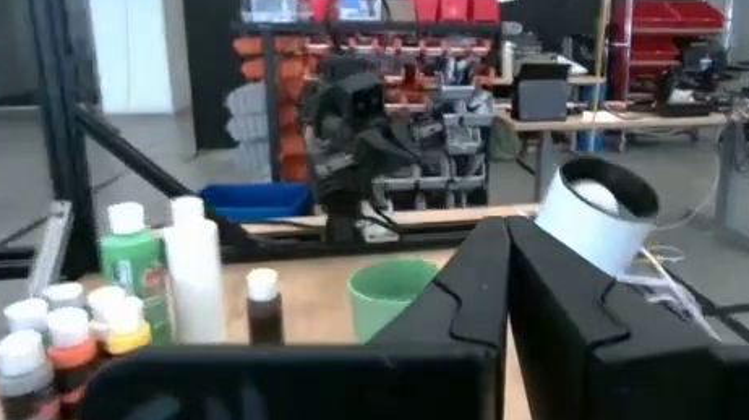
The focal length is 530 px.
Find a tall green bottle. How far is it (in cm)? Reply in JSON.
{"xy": [130, 247], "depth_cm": 49.9}
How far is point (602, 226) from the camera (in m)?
0.476
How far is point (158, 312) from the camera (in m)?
0.524
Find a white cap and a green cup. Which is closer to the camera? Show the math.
White cap: at (18, 349), depth ≈ 39.7 cm
Green cup: at (386, 282), depth ≈ 48.8 cm
Comparison: 39.7 < 48.8
Closer: white cap
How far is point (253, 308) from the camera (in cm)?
49.5
